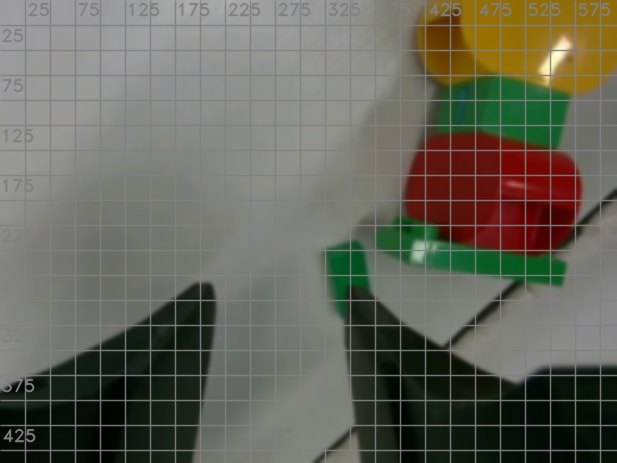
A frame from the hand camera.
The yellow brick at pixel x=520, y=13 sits 16 cm from the camera.
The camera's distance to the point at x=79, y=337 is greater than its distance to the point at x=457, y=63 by 3 cm.
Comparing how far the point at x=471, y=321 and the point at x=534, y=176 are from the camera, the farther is the point at x=471, y=321.
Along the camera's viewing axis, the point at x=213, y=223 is 20 cm out.
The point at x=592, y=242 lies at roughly 24 cm from the camera.
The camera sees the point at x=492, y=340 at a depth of 24 cm.
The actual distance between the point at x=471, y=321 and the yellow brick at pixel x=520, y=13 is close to 14 cm.
